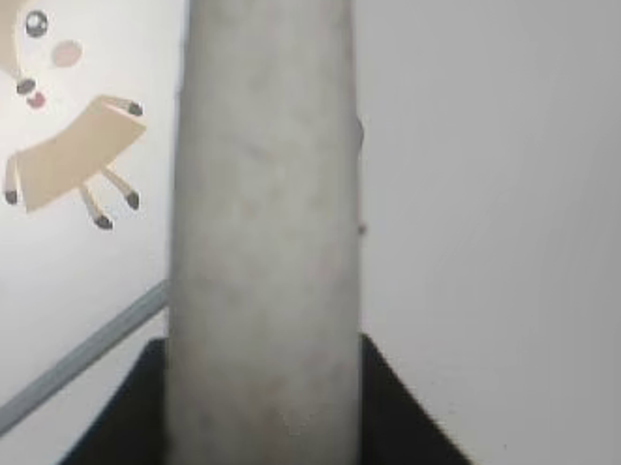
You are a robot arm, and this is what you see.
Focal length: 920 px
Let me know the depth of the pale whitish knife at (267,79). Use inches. 3.4 inches
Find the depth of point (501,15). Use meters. 0.433 meters
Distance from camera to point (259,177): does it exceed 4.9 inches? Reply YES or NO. NO
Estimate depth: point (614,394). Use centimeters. 43.6 centimeters
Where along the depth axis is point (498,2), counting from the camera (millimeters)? 433 millimeters
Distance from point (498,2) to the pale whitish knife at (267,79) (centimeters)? 37.0 centimeters
